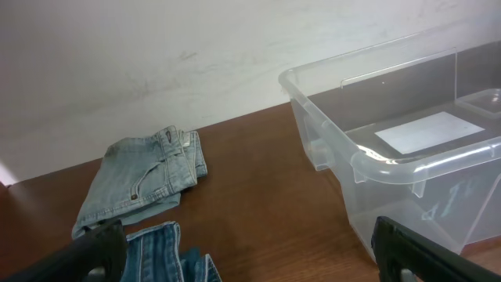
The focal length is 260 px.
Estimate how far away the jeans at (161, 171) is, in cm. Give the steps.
Physical span ≈ 19.7 cm
Opposite edges: (88, 191), (203, 161)
Apparent span = sqrt((203 - 88)^2 + (191 - 161)^2) = 119 px
Depth = focal length * physical span / apparent span = 260 * 19.7 / 119 = 43.0 cm
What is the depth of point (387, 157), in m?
0.364
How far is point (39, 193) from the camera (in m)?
0.556
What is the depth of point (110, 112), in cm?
59.1
